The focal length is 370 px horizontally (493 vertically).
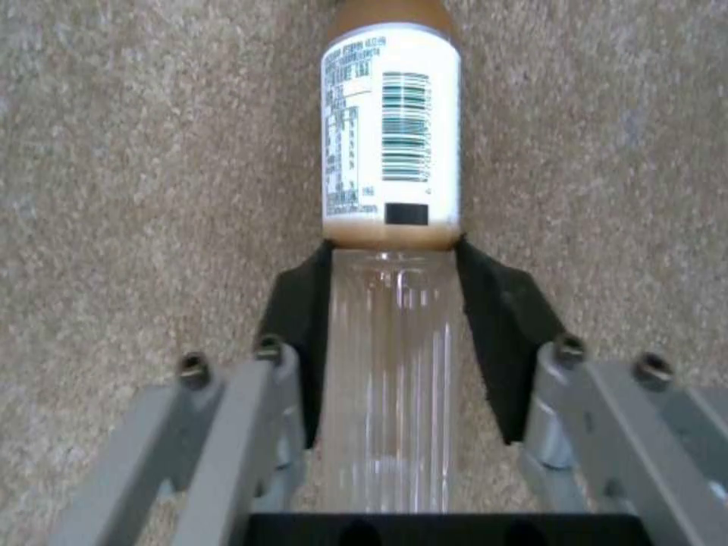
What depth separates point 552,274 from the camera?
0.20 meters

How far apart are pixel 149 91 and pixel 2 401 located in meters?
0.12

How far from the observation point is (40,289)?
161 mm

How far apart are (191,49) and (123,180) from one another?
0.05 metres

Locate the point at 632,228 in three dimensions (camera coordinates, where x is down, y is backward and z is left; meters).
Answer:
(-0.019, -0.202, -0.147)

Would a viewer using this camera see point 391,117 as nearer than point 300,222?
Yes

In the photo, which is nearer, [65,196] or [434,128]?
[434,128]

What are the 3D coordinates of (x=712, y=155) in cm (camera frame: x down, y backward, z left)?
(-4.9, -20.1, -18.9)

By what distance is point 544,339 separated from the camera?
8.8 centimetres

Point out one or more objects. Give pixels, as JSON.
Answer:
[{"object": "clear bottle", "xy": [391, 227]}]

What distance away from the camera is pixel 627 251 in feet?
0.67

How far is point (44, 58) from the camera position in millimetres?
154

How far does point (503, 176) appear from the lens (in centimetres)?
18.7

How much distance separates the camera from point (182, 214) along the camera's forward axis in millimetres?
167

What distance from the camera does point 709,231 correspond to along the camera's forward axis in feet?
0.68

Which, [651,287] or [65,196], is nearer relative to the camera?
[65,196]

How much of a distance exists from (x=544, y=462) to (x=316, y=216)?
0.12 m

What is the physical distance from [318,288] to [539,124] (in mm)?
147
